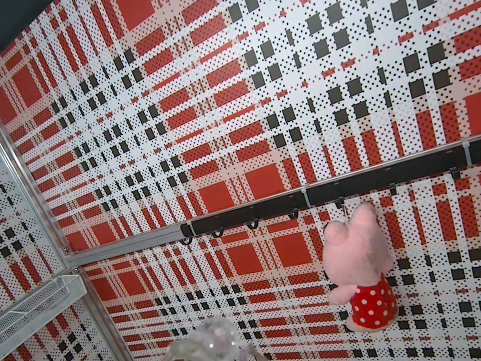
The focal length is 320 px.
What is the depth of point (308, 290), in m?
0.694
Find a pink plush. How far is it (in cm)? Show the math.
Position in the image: (356, 255)
Endpoints: (351, 216), (366, 331)
Size in the image = √((366 − 351)² + (331 − 216)²) = 116 px
Actual size ≈ 18.3 cm
Distance = focal length × actual size / size in the image = 320 × 18.3 / 116 = 50.5 cm
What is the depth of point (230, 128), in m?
0.596
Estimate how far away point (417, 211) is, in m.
0.539
